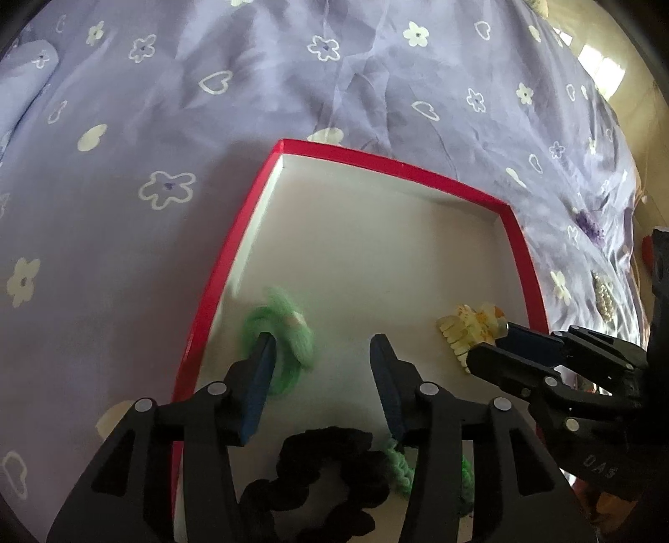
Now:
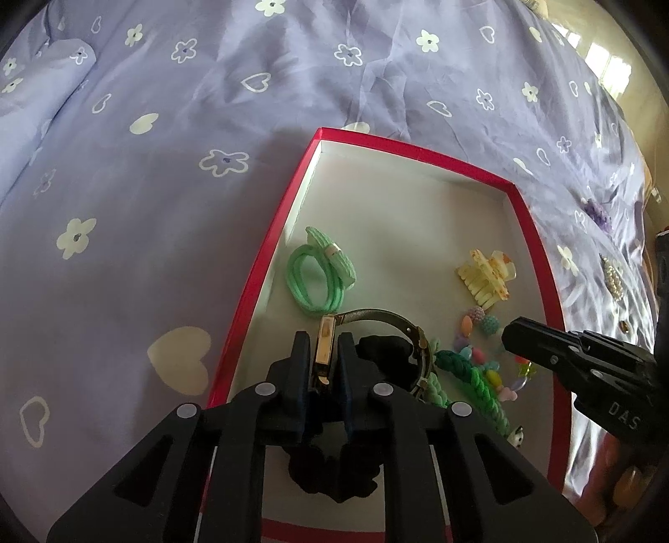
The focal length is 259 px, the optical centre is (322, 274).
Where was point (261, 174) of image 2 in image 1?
[207, 204]
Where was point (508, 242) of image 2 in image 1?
[499, 275]
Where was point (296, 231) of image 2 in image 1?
[245, 284]
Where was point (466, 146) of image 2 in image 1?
[453, 155]
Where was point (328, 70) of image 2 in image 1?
[299, 66]
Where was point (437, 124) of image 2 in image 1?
[422, 129]
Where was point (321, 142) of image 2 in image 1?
[282, 157]
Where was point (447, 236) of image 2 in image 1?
[428, 275]
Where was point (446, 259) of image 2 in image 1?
[426, 307]
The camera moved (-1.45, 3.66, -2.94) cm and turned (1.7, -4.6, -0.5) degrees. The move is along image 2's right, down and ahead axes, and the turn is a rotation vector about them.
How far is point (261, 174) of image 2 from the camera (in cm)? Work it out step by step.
Match in image 1: (207, 204)
Lens distortion: too large to triangulate
Depth by eye ~ 18.9 cm
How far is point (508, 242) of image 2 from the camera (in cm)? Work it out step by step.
Match in image 1: (499, 275)
Lens distortion: too large to triangulate
Depth by eye ~ 19.1 cm
